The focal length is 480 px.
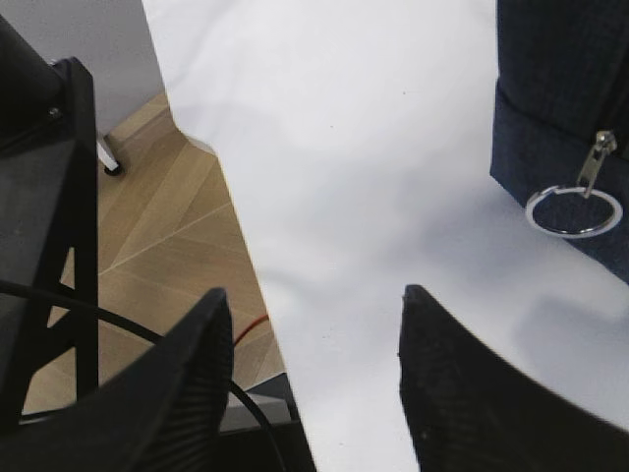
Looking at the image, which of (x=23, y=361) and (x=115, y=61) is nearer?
(x=23, y=361)

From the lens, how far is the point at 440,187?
0.940 ft

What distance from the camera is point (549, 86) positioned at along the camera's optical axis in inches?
6.53

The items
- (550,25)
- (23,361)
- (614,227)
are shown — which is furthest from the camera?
(23,361)

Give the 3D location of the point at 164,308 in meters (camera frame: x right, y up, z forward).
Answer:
(-0.376, -0.223, 1.197)

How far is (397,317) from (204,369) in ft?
0.568

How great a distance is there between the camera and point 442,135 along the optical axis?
12.02 inches

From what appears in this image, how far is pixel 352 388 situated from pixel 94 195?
273 mm

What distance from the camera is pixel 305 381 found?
9.96 inches

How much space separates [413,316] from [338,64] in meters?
0.309

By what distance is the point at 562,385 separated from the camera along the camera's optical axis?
0.211m

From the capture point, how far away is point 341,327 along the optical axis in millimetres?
261

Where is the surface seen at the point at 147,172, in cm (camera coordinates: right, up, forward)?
(-51.6, 13.9, 148.0)

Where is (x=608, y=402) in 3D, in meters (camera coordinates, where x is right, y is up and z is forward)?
(0.121, -0.077, 0.202)

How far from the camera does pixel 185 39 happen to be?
480mm

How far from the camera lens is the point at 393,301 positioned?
25.9 centimetres

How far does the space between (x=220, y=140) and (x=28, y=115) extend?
153mm

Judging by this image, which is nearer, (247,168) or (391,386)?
(391,386)

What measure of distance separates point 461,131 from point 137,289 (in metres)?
1.133

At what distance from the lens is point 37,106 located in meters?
0.387

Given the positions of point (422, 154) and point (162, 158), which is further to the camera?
point (162, 158)

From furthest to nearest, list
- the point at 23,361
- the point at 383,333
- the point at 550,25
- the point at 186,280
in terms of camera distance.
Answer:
1. the point at 186,280
2. the point at 23,361
3. the point at 383,333
4. the point at 550,25

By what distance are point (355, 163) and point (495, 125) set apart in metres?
0.117
